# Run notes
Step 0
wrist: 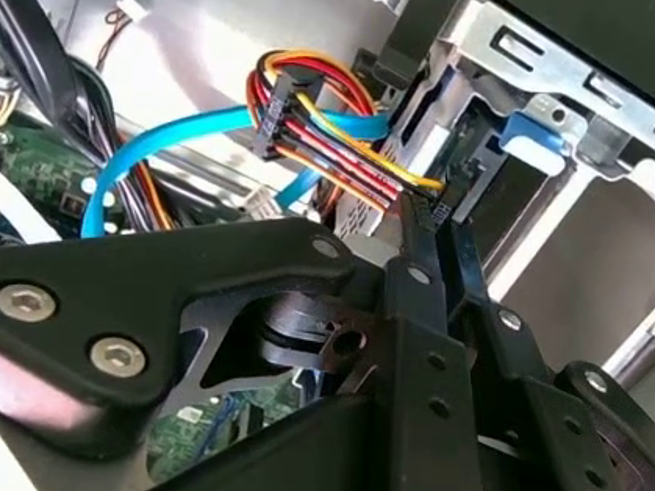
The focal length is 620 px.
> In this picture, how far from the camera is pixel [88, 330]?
7.6 cm.
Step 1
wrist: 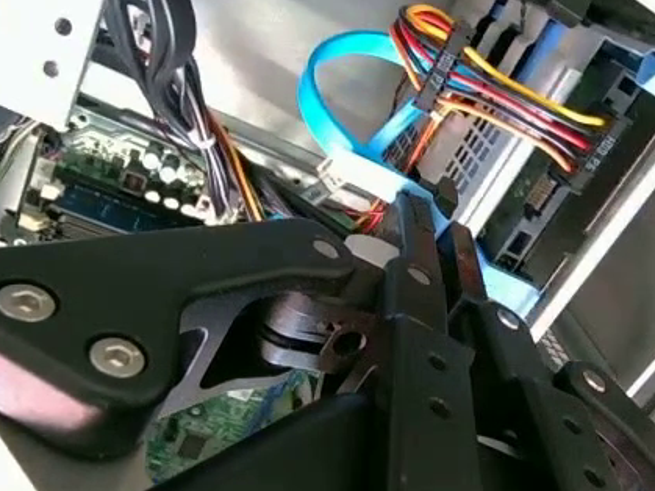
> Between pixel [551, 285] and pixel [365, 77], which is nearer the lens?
Pixel [551, 285].
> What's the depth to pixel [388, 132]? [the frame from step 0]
21.7 cm.
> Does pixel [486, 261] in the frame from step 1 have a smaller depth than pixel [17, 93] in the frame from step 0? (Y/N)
Y.
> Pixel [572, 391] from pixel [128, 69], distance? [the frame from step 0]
26.3 cm.
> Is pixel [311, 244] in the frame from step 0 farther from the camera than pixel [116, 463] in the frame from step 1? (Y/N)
Y.
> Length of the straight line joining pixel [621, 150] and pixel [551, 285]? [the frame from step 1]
4.8 cm.
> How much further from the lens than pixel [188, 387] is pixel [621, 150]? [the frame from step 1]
7.7 cm.
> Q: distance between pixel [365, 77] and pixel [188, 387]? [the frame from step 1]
24.5 cm.
